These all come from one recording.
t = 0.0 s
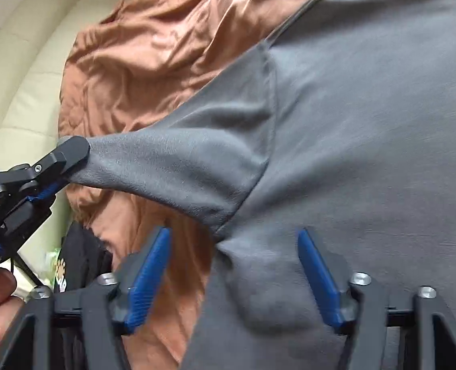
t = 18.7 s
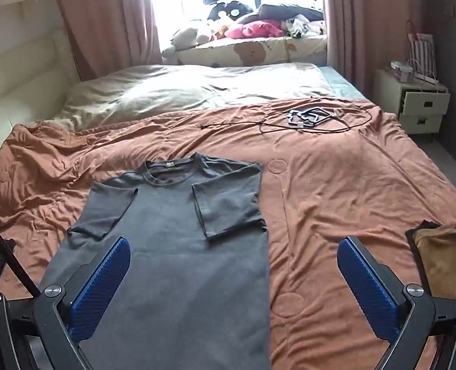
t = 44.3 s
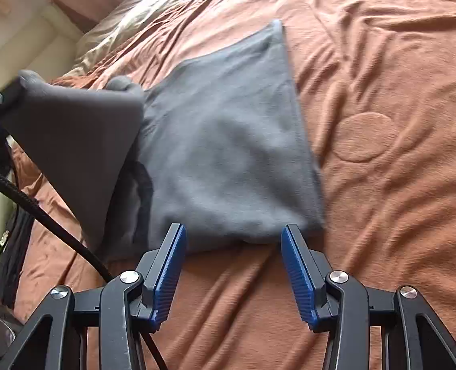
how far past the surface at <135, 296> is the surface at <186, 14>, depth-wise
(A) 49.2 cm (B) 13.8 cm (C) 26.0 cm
A
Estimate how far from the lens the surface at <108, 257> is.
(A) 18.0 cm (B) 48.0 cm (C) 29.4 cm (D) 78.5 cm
C
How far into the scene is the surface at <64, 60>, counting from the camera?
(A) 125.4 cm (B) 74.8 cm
A
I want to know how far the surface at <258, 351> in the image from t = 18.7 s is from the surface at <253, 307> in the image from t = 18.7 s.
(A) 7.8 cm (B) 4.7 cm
A
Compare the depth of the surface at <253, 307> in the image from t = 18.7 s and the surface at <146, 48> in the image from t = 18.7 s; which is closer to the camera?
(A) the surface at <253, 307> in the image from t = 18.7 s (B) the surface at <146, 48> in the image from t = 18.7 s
A
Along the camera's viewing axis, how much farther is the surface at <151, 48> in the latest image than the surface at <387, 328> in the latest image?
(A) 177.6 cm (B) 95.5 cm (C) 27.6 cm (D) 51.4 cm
D
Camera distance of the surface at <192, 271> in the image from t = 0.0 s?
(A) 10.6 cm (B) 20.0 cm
B
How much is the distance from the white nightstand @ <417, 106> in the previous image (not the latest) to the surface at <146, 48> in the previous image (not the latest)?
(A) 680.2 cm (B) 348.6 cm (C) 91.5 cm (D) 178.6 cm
D
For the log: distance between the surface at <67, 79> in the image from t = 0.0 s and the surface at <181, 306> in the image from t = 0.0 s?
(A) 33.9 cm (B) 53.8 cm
B
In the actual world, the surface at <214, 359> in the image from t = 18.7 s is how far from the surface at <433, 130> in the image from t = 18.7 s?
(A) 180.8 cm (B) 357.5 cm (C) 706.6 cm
A
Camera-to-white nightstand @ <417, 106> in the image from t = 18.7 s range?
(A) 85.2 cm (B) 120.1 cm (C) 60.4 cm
B
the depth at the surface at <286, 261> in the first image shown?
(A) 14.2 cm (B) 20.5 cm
A
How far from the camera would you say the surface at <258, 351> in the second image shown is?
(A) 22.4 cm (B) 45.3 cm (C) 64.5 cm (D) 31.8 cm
D
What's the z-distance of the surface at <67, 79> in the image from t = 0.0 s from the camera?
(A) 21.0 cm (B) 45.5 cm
B
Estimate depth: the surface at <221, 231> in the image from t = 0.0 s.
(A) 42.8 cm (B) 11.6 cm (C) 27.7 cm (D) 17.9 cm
D
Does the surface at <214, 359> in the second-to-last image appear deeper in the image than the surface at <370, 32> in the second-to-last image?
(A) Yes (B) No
B
